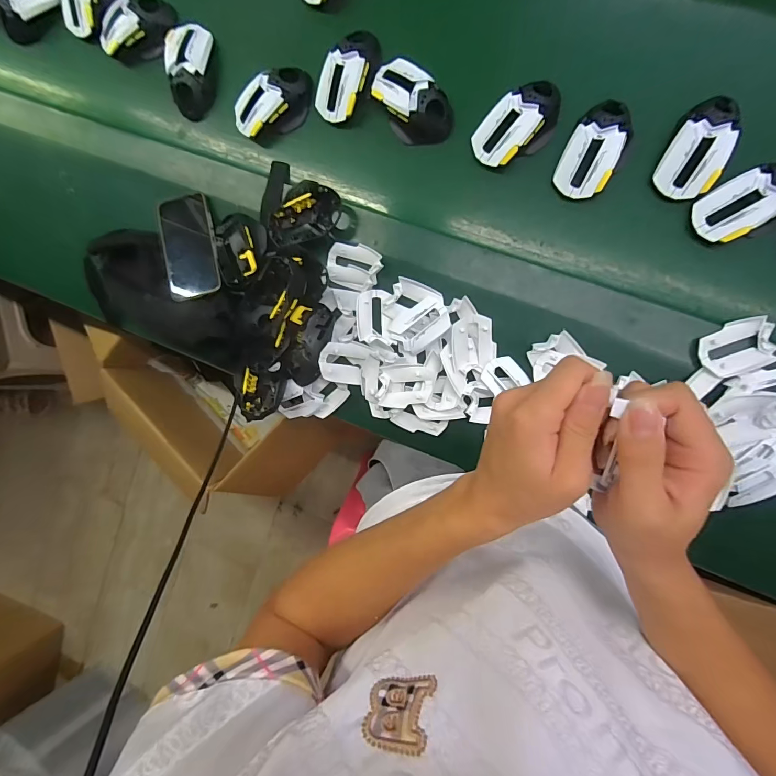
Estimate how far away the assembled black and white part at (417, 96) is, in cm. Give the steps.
Edge pixels: (388, 62), (440, 143)
Physical size ≈ 12.8 cm
Size in pixels = √((440 - 388)² + (143 - 62)²) = 96 px
Focal length ≈ 390 px
Distance = focal length · physical size / size in pixels = 390 · 12.8 / 96 = 52.0 cm
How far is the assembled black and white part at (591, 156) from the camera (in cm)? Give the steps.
Edge pixels: (617, 101), (570, 200)
Physical size ≈ 13.6 cm
Size in pixels = √((617 - 570)² + (200 - 101)²) = 110 px
Distance = focal length · physical size / size in pixels = 390 · 13.6 / 110 = 48.2 cm
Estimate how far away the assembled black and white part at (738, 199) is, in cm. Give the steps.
Edge pixels: (693, 230), (775, 184)
Physical size ≈ 11.3 cm
Size in pixels = √((775 - 693)² + (230 - 184)²) = 94 px
Distance = focal length · physical size / size in pixels = 390 · 11.3 / 94 = 46.9 cm
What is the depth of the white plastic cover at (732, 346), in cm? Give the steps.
Edge pixels: (696, 350), (773, 328)
Physical size ≈ 9.9 cm
Size in pixels = √((773 - 696)² + (350 - 328)²) = 80 px
Distance = focal length · physical size / size in pixels = 390 · 9.9 / 80 = 48.3 cm
